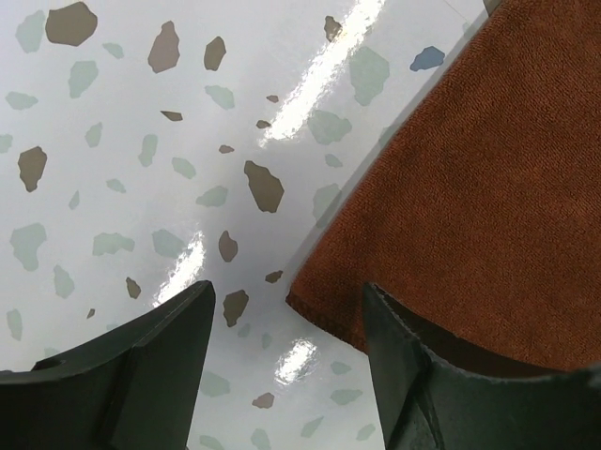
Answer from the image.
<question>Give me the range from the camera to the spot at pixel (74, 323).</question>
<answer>6.7 inches</answer>
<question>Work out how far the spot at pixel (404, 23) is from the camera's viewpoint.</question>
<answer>6.2 inches</answer>
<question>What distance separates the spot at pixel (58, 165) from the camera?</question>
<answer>6.2 inches</answer>
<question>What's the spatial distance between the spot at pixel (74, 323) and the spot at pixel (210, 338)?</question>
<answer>2.5 inches</answer>
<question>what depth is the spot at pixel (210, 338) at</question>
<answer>6.9 inches</answer>
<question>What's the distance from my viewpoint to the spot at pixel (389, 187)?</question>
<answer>6.4 inches</answer>
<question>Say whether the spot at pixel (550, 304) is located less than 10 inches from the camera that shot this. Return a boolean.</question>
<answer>true</answer>
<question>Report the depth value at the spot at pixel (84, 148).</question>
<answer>6.2 inches</answer>
